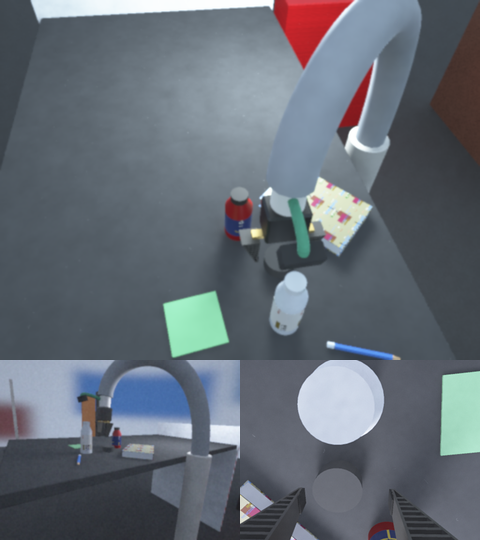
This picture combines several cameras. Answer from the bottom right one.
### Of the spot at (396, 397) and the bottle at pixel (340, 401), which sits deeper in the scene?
The spot at (396, 397)

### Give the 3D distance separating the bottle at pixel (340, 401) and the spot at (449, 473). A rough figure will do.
Approximately 8 in

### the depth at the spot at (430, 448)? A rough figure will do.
Approximately 8 in

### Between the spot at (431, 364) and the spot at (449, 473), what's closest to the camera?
The spot at (431, 364)

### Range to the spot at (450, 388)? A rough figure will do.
Approximately 8 in

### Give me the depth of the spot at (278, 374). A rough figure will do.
Approximately 8 in

